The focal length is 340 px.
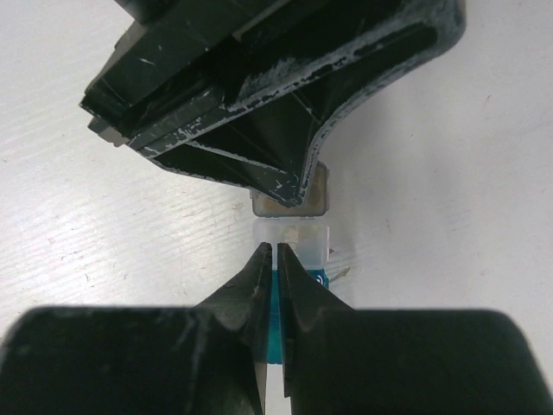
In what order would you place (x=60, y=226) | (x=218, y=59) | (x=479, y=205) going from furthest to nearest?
(x=60, y=226)
(x=479, y=205)
(x=218, y=59)

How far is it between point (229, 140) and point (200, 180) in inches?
3.47

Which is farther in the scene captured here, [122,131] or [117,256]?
[117,256]

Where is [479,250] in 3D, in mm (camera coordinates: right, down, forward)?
(117, 23, 193)

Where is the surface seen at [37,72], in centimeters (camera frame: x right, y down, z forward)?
(-13.7, -7.9, 19.0)

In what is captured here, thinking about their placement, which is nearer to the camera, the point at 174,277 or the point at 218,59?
the point at 218,59

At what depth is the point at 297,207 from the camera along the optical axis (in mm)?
184

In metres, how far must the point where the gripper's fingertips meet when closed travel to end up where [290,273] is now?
0.045

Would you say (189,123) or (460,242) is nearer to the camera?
(189,123)

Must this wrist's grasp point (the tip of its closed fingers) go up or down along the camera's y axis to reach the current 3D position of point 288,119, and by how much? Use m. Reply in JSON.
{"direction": "up", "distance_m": 0.046}

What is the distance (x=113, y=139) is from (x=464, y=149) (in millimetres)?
173

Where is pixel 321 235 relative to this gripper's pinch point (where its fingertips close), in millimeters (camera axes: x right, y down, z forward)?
(26, -3, 39)

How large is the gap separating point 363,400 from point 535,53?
21.2 cm

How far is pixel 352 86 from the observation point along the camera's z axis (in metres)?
0.076

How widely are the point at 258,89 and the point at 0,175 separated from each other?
0.684 ft

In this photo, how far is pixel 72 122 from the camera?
195mm

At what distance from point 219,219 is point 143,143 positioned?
0.327 feet

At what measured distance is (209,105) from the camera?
86 millimetres

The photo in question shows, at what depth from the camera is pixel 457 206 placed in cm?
18.9

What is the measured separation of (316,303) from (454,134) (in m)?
0.146

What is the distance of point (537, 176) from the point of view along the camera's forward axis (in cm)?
18.3

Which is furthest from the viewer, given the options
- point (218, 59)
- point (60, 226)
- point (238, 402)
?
point (60, 226)

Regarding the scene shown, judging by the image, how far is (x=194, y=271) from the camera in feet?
0.683

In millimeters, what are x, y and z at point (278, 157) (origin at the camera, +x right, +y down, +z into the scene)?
(0, -20, 128)

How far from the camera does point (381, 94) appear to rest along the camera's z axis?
0.590 ft

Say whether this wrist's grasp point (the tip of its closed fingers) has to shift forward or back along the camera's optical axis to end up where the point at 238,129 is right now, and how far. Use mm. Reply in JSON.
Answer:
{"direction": "back", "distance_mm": 34}

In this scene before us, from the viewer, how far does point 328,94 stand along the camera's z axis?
84mm
